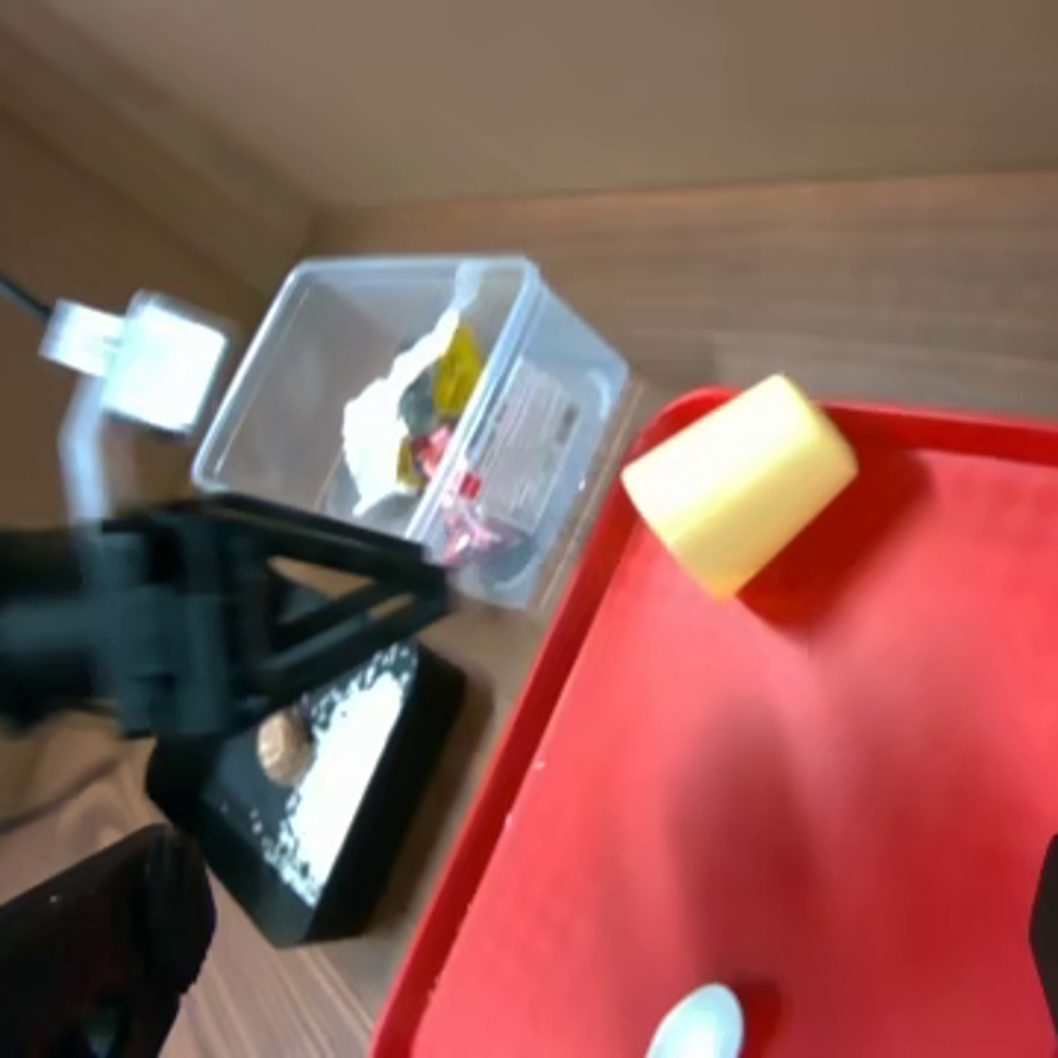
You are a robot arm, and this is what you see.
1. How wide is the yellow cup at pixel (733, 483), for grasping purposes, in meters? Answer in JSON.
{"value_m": 0.083}
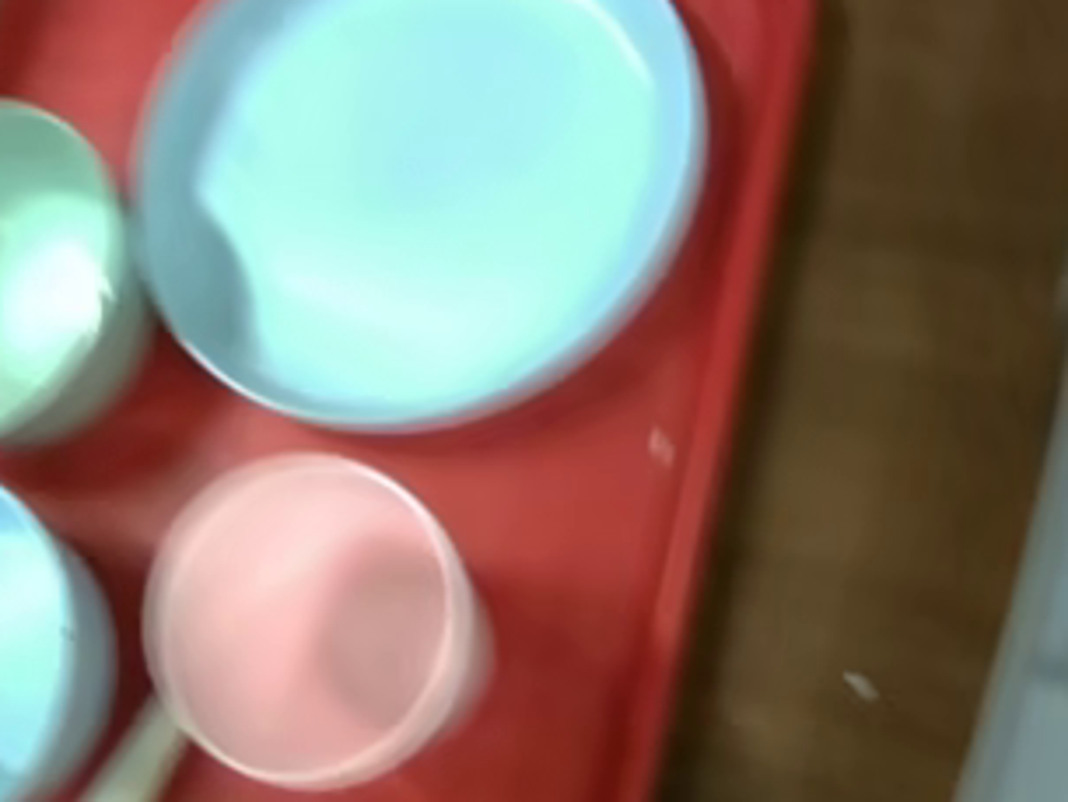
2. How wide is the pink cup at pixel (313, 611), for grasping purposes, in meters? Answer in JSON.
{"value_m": 0.077}
